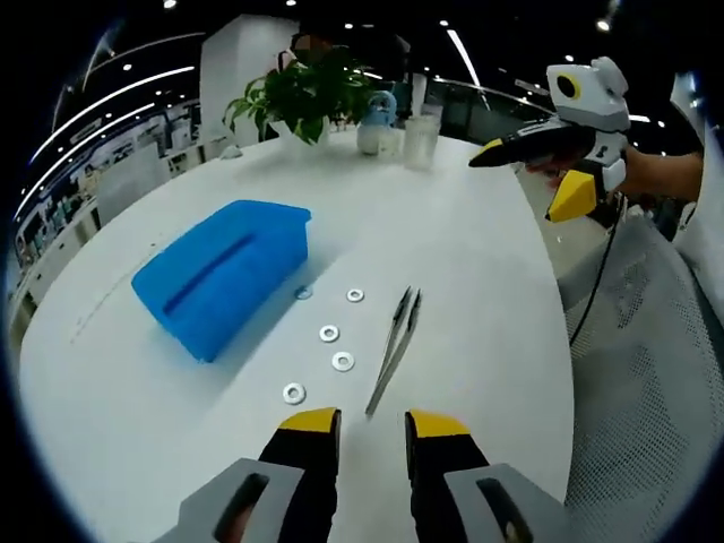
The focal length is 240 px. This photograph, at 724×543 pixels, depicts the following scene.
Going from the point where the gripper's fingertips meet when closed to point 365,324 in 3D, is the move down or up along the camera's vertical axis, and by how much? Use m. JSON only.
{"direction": "up", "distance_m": 0.031}

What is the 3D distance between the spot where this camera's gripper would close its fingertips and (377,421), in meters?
0.036

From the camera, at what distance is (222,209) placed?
228 millimetres

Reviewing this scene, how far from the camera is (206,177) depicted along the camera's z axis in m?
0.524

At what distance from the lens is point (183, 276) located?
19.7cm

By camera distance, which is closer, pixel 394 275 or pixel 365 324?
pixel 365 324

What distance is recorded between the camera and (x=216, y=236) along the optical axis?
0.230 meters

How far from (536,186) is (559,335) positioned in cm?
467.0

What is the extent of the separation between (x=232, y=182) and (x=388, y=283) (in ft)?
1.596

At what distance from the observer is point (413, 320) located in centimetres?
20.2

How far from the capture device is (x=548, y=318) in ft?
0.689

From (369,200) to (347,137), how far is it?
0.721m

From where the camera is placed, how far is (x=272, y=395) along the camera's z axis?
14.6 centimetres

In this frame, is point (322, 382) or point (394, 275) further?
point (394, 275)

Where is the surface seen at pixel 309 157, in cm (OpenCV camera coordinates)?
(-18.5, -37.6, 58.2)

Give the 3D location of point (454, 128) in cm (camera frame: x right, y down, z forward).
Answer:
(185.7, -381.3, 443.7)

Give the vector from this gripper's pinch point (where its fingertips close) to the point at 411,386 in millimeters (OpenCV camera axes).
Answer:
(22, 9, 44)

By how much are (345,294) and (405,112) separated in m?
2.001

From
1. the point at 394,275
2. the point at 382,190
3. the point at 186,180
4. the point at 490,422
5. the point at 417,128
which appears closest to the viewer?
the point at 490,422

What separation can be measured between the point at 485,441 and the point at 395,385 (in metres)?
0.079

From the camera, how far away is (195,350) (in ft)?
0.443

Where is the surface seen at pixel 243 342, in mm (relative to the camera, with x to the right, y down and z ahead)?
(-108, 42, 173)

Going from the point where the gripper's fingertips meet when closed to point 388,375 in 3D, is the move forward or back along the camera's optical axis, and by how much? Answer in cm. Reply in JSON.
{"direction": "forward", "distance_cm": 4.9}

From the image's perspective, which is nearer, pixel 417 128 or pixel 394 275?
pixel 394 275

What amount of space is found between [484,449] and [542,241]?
0.360m

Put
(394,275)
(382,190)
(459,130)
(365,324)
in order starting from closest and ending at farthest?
(365,324) → (394,275) → (382,190) → (459,130)

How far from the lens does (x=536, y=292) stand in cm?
23.9
